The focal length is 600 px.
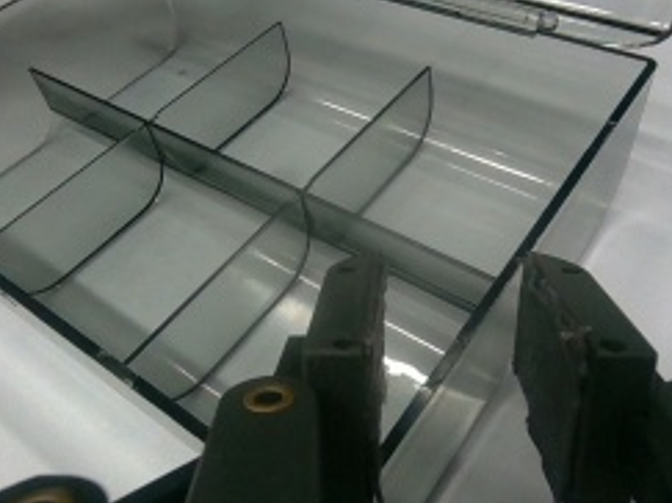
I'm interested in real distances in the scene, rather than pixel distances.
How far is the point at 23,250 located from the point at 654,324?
0.165 m

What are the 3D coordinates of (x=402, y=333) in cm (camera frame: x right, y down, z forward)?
(1.7, 2.0, 14.6)

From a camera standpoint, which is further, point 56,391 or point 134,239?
point 134,239

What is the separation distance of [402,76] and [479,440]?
0.114 meters

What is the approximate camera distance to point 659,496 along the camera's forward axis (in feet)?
0.196

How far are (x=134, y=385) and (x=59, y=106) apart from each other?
14.4cm

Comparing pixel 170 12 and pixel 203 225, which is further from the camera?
pixel 170 12

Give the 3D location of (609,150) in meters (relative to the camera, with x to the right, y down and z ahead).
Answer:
(0.058, -0.021, 0.122)

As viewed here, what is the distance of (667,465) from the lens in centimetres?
5.7

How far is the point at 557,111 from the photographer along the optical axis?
0.519 feet

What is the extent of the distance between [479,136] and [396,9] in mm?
43

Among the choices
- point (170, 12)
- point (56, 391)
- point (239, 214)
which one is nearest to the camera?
point (56, 391)

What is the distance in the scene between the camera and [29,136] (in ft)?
0.716

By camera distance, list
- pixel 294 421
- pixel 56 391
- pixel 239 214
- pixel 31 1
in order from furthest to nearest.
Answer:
pixel 31 1 → pixel 239 214 → pixel 56 391 → pixel 294 421

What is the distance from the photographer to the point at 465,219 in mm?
168

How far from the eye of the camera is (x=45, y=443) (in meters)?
0.147

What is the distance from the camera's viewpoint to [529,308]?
0.087 m

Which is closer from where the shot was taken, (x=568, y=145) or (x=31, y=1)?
(x=568, y=145)

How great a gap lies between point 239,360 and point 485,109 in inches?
3.89

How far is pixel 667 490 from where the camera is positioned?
0.057 metres

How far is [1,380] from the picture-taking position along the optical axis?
161 millimetres

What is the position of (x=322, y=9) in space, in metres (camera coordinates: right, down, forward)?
(-0.004, -0.074, 0.189)

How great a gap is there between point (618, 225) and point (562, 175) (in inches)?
0.83
